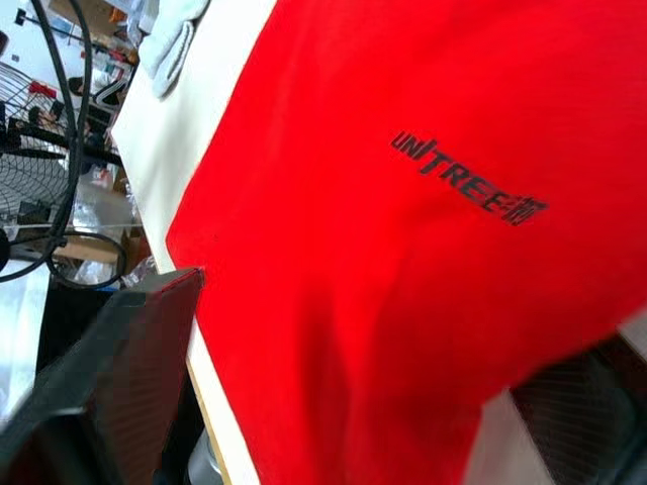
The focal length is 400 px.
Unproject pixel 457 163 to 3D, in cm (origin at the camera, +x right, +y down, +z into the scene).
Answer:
(3.5, -2.0, 10.3)

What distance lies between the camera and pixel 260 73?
250 millimetres

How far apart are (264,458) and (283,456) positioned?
0.56 inches

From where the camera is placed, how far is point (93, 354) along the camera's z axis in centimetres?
6.1

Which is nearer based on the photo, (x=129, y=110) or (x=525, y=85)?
(x=525, y=85)

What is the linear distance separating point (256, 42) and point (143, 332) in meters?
0.250

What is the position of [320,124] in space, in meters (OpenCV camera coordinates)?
(-0.001, -0.053, 0.183)

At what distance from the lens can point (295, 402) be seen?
0.144m

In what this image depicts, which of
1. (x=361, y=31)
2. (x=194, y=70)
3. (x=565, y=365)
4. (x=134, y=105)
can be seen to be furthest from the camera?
(x=134, y=105)

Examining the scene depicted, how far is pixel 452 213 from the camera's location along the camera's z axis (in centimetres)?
9.7

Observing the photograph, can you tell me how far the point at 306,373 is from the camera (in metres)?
0.143

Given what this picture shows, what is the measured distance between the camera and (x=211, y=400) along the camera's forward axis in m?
0.198

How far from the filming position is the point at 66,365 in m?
0.060

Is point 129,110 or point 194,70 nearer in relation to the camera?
point 194,70

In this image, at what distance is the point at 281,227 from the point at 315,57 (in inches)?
3.55

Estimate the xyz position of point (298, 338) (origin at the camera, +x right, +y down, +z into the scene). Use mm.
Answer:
(-10, 38, 152)

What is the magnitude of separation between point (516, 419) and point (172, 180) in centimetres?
34.7

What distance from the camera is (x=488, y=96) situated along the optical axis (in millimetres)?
109

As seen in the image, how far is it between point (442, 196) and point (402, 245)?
0.054 ft

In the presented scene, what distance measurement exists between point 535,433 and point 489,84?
3.52 inches

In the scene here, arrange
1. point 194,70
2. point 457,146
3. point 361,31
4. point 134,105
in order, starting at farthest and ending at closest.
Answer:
point 134,105
point 194,70
point 361,31
point 457,146

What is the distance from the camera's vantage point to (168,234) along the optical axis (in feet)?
1.018
